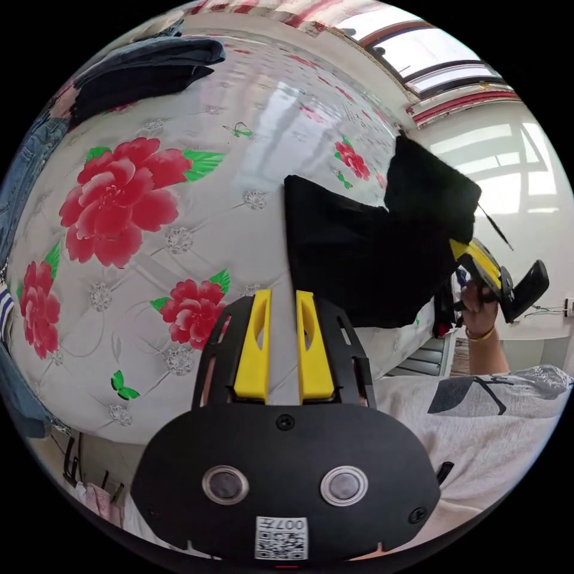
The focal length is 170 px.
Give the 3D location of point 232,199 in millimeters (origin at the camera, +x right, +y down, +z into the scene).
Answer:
(-87, -141, 227)

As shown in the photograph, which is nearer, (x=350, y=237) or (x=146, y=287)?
(x=146, y=287)

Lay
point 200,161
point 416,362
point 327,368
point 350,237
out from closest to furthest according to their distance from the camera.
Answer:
point 327,368 → point 200,161 → point 350,237 → point 416,362

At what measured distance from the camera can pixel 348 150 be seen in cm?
42.2

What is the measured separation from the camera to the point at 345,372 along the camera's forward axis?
0.068 meters

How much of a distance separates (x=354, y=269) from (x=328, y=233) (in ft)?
0.290

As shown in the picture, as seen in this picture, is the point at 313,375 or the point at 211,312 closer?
the point at 313,375

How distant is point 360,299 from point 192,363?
1.046 feet

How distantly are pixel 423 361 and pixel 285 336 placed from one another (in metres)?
1.763

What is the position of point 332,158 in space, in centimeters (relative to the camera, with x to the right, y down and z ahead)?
(12.0, -36.7, 36.8)

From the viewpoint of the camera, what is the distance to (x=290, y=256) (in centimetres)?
26.9

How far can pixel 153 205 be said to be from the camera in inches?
6.61

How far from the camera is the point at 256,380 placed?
0.065 metres

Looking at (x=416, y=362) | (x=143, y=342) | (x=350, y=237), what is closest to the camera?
(x=143, y=342)

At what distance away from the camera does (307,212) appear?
284mm

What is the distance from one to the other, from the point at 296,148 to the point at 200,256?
32.9 centimetres

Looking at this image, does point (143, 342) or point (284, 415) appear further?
point (143, 342)

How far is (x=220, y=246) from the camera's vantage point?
21.6cm

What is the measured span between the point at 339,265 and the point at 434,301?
84.4 cm

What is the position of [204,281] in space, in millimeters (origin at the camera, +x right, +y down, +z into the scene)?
(-110, -13, 204)

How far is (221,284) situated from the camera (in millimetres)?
216

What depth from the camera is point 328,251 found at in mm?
299

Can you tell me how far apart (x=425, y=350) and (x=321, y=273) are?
1.692 metres
